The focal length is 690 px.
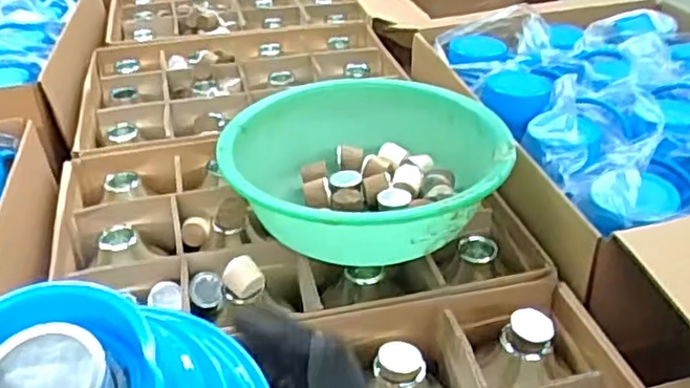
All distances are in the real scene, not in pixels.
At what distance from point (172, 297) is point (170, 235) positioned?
0.455 ft

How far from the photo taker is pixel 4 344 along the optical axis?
242mm

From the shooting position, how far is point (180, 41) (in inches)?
58.79

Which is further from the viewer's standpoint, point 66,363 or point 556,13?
point 556,13

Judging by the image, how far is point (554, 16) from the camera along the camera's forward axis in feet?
4.401

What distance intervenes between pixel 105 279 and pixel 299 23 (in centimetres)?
91.6

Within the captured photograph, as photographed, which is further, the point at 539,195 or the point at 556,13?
the point at 556,13

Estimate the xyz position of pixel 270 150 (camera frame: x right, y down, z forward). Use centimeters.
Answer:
(-10.3, -6.0, 95.4)

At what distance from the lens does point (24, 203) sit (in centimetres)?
90.5

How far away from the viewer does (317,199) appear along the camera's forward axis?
2.961 feet

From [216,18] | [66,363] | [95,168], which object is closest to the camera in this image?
[66,363]

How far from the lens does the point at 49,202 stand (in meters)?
1.015

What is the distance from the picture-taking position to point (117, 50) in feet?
4.748

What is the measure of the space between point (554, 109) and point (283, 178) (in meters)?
0.411

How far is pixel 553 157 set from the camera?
0.919 meters

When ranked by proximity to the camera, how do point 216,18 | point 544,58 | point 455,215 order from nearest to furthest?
1. point 455,215
2. point 544,58
3. point 216,18

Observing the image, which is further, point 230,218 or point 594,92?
point 594,92

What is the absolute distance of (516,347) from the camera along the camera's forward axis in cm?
72.1

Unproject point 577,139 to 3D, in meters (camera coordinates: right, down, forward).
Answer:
(0.314, -0.073, 0.936)

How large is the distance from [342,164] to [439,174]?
0.142 m

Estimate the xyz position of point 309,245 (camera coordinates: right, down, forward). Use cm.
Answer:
(-4.2, 6.3, 83.3)

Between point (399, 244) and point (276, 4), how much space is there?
1095 millimetres

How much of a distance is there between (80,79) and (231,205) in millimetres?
573
